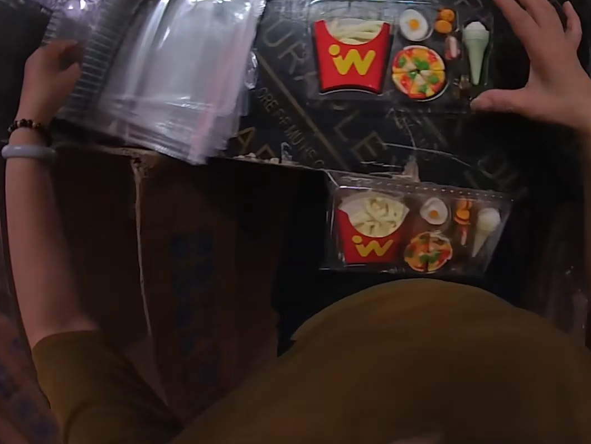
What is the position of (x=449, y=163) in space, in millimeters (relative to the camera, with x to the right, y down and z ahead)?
(160, -60, 329)

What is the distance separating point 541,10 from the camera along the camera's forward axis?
0.665 feet

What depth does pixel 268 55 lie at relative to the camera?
0.35 meters

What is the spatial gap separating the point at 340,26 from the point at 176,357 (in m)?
0.48

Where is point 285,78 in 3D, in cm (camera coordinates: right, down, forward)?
(-1.5, -15.3, 34.8)

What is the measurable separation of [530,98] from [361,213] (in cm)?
21.3

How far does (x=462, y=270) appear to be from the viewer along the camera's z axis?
0.39m

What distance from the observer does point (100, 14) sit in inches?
12.44

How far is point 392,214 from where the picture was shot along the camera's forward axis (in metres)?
0.37

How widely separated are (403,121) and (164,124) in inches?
10.84

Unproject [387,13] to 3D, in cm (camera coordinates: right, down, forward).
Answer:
(9.1, -22.5, 31.0)

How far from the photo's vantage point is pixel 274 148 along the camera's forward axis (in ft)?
1.20

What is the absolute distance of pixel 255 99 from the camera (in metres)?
0.36

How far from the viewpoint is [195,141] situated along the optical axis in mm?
374

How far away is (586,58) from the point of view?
10.27 inches

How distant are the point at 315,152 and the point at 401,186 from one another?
99 mm
